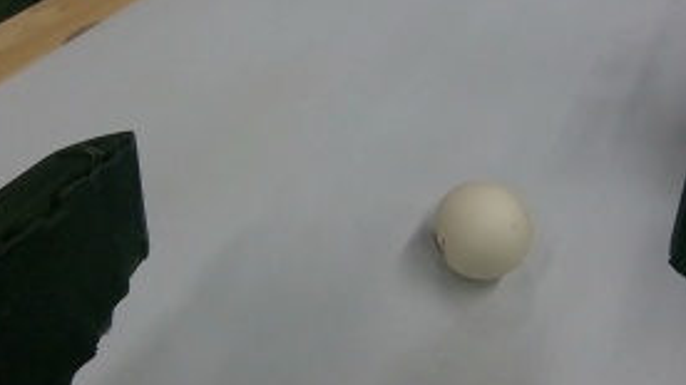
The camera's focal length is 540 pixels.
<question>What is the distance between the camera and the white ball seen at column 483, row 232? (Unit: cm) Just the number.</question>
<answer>20.5</answer>
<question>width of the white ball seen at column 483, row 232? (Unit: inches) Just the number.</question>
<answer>1.5</answer>
